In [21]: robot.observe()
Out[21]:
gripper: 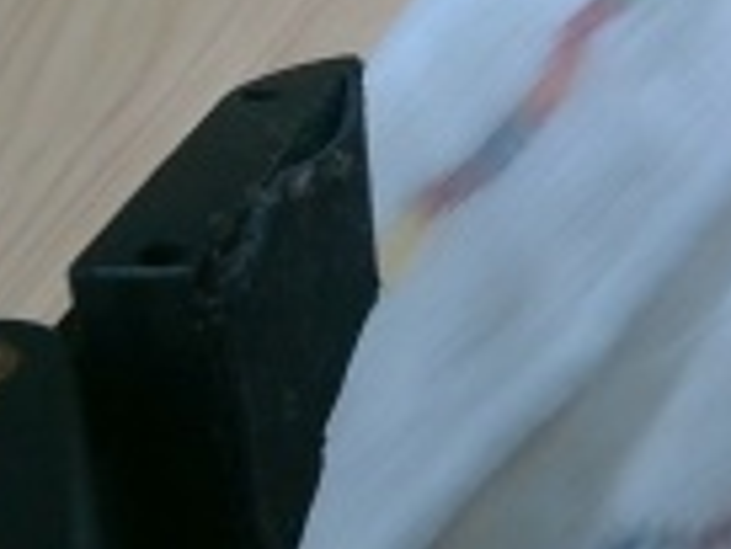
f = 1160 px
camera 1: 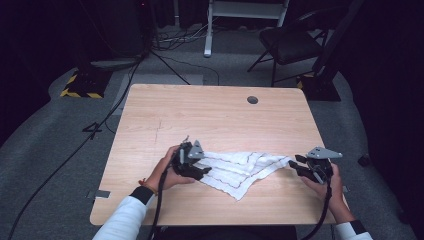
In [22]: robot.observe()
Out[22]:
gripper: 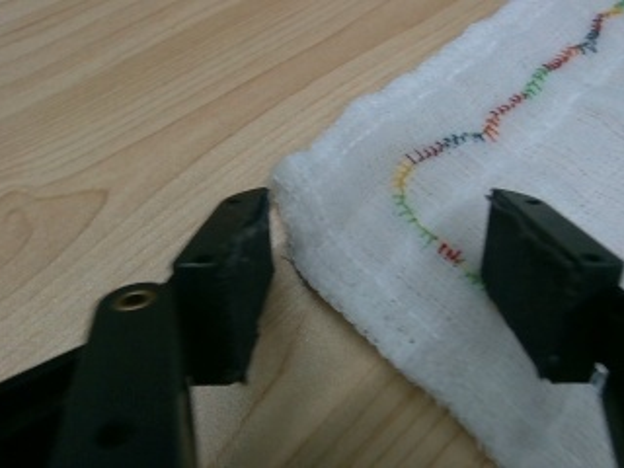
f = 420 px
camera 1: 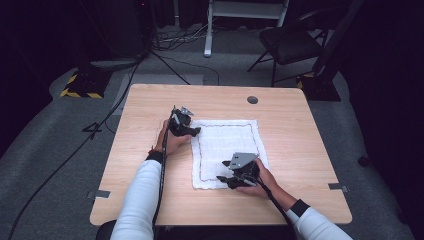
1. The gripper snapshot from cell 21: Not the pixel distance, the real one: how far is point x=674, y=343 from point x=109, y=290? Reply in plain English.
Close to 9.6 cm.
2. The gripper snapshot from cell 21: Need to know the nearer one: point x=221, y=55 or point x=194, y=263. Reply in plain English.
Point x=194, y=263, I think.
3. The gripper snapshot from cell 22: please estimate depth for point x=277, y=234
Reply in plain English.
It's about 10.1 cm away.
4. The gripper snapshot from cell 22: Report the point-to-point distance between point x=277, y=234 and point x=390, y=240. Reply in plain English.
Looks like 2.9 cm.
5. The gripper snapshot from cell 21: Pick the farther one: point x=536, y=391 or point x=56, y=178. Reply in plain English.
Probably point x=56, y=178.
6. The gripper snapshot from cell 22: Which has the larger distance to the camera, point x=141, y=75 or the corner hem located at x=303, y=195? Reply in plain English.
I'd go with point x=141, y=75.
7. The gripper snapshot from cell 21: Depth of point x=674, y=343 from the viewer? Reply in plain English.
Depth: 15.4 cm.
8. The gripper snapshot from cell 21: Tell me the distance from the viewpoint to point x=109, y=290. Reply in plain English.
Close to 7.7 cm.
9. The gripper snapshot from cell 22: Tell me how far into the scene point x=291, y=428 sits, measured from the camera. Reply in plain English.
9.2 cm, roughly.
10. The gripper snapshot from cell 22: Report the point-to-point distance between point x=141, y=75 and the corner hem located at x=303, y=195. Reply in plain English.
Approximately 7.6 cm.
